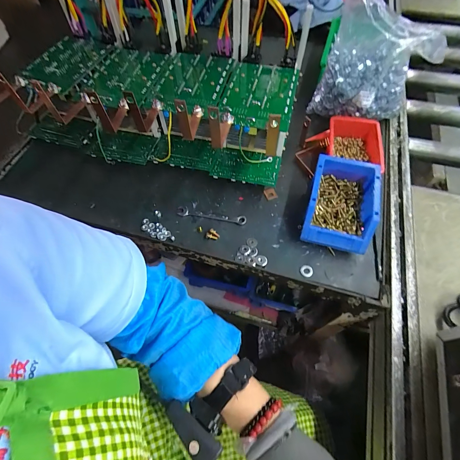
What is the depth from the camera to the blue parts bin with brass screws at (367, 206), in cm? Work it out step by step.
Edges: (357, 160), (337, 249)
Real size across the view ≈ 16.1 cm
Size in the image = √((357 − 337)² + (249 − 160)²) = 91 px
Focal length ≈ 270 px
Distance = focal length × real size / size in the image = 270 × 16.1 / 91 = 47.8 cm
